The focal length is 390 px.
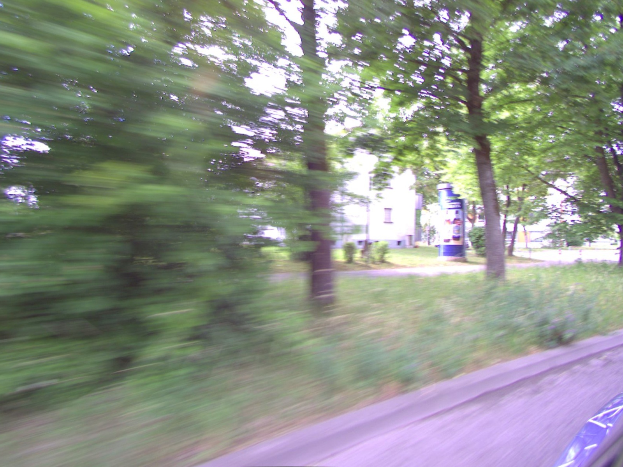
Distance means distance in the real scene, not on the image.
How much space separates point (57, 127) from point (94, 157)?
1.27 feet

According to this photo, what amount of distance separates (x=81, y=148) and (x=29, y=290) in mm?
1121

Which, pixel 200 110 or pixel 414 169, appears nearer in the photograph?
pixel 200 110

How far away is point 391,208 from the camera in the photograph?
101 feet

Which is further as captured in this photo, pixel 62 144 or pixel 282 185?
pixel 282 185

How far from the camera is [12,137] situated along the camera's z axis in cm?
201

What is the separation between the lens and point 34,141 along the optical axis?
87.7 inches

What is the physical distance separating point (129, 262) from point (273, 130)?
5.87 ft

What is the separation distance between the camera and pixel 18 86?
6.63ft

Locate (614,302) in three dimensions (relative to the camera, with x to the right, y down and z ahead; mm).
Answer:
(6109, 1346, 8164)

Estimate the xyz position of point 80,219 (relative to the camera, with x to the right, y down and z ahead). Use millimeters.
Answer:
(-1624, -97, 2634)

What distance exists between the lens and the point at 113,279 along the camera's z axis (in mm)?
3325

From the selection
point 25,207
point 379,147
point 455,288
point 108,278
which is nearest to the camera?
point 25,207

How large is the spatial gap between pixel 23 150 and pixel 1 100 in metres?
0.34

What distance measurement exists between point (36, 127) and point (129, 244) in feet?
3.88

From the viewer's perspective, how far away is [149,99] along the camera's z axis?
2263 mm

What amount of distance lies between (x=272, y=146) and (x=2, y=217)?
8.68 ft

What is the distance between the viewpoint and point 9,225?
7.44 ft

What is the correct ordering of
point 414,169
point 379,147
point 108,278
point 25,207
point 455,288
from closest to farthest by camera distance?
point 25,207, point 108,278, point 455,288, point 379,147, point 414,169

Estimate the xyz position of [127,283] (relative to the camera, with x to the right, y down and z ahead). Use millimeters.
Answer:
(-1710, 444, 3512)

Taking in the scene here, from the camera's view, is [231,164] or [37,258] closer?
[37,258]

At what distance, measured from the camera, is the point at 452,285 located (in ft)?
28.6

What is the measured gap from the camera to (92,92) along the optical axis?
7.30ft
